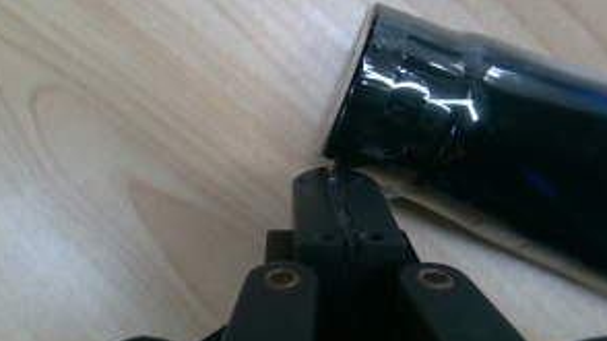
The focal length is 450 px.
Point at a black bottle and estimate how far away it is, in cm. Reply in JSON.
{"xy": [574, 166], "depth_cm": 9.9}
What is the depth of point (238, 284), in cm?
13.1
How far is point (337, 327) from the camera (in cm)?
7.8
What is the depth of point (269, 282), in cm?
7.1
